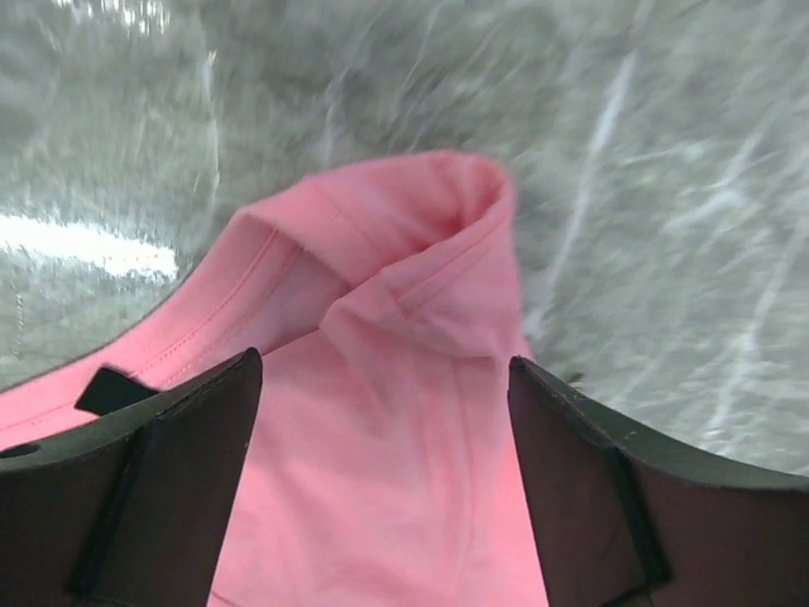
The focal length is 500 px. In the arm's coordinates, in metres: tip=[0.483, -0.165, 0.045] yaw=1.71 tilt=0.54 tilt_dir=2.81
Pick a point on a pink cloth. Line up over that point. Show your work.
Pink cloth: at (369, 278)
Going straight down, the gripper lands at: (367, 330)
Error right in the picture ≈ 0.001 m
Error up in the picture ≈ 0.019 m
Picture right, in the arm's axes = (cos(yaw), sin(yaw)) = (cos(1.71), sin(1.71)) = (-0.139, 0.990)
Picture up, in the arm's axes = (-sin(yaw), cos(yaw)) = (-0.990, -0.139)
Move = error right × picture right + error up × picture up = 0.001 × (-0.139, 0.990) + 0.019 × (-0.990, -0.139) = (-0.019, -0.002) m
New position = tip + move = (0.483, -0.165) + (-0.019, -0.002) = (0.464, -0.167) m
Distance to move = √((-0.019)² + (-0.002)²) = 0.019 m
Lined up already (within 0.02 m)? 0.019 < 0.02, so yes
